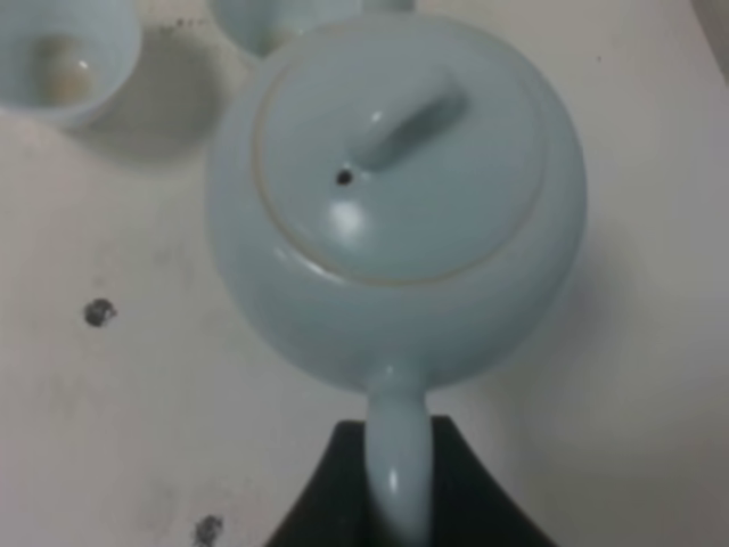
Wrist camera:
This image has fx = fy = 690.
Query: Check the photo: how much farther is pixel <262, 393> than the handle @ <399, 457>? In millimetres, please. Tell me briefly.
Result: I'd say 144 millimeters.
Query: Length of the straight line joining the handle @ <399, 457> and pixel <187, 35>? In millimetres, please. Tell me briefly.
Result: Looks like 214 millimeters.
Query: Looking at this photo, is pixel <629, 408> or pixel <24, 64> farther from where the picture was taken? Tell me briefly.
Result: Pixel <629, 408> is the farther one.
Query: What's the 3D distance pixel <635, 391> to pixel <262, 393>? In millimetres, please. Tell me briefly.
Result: 141 millimeters
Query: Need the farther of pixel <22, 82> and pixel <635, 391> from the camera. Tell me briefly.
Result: pixel <635, 391>
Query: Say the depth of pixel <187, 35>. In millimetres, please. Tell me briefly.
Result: 260 millimeters or so.
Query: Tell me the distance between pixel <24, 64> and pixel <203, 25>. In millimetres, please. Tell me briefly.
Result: roughly 65 millimeters
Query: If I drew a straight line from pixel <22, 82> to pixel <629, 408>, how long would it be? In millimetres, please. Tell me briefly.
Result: approx 243 millimeters
